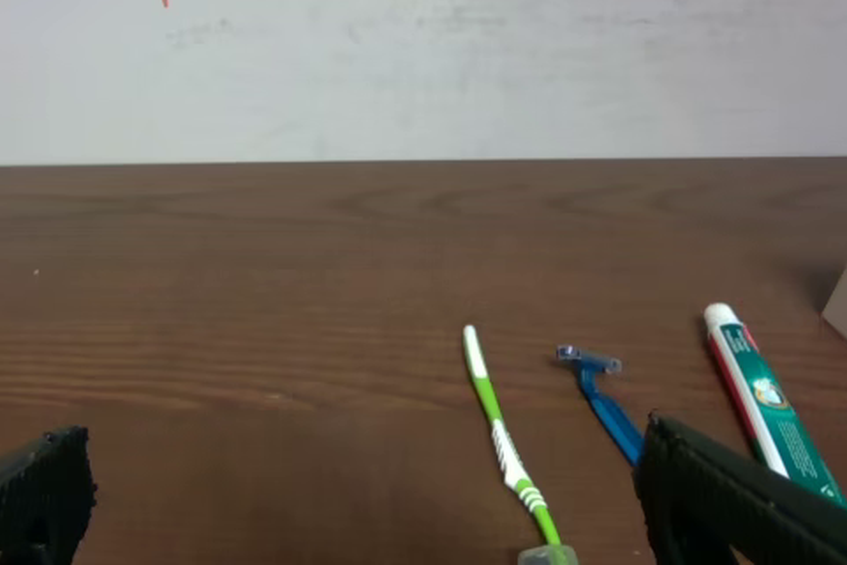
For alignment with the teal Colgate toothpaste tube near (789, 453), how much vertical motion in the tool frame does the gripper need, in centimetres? Approximately 13.4 cm down.
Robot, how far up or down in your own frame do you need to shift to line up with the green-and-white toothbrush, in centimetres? Roughly 14.3 cm down.
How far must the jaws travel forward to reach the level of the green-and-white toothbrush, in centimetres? Roughly 11.2 cm ahead of the tips.
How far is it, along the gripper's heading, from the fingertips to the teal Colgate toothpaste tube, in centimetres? 12.9 cm.
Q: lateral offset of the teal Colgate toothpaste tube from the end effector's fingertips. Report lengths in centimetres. Roughly 20.9 cm to the right.
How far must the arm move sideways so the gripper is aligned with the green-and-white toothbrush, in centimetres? Around 8.3 cm to the right.
